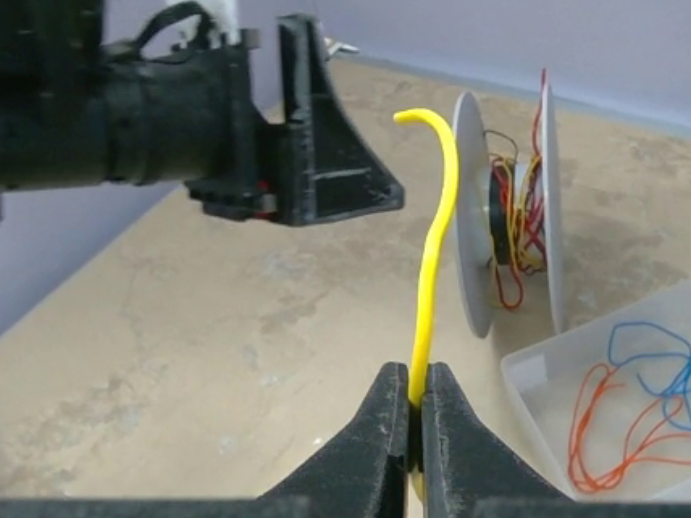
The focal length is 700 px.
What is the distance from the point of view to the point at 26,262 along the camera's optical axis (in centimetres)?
85.9

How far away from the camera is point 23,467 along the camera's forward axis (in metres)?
0.664

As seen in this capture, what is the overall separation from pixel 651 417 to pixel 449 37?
571 millimetres

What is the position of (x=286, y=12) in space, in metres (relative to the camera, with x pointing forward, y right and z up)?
(1.018, -0.079, 0.344)

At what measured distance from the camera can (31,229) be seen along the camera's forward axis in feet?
2.792

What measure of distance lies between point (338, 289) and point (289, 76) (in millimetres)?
376

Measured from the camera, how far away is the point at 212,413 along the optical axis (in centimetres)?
63.9

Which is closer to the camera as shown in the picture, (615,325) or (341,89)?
(615,325)

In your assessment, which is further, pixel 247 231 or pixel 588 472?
pixel 247 231

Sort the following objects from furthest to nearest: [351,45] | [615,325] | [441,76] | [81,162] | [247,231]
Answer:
1. [351,45]
2. [441,76]
3. [247,231]
4. [615,325]
5. [81,162]

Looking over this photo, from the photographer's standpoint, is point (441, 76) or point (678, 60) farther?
point (441, 76)

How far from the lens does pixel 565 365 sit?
54.2cm

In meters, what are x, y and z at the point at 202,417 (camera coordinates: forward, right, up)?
(0.640, -0.127, -0.143)

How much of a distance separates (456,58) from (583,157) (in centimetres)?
25.9

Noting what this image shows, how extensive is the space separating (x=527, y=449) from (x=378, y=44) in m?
0.665

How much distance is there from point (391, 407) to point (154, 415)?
59.0 cm

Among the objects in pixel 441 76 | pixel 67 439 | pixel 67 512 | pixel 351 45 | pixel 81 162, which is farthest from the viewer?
pixel 351 45

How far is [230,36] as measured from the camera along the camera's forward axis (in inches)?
13.69

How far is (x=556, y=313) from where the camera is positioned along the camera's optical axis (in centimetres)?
49.3

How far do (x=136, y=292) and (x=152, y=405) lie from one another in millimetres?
163

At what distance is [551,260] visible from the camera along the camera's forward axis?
0.469m

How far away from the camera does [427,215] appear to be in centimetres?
73.8

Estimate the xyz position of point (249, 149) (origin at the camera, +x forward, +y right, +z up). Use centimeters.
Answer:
(35.2, -4.5, 5.3)
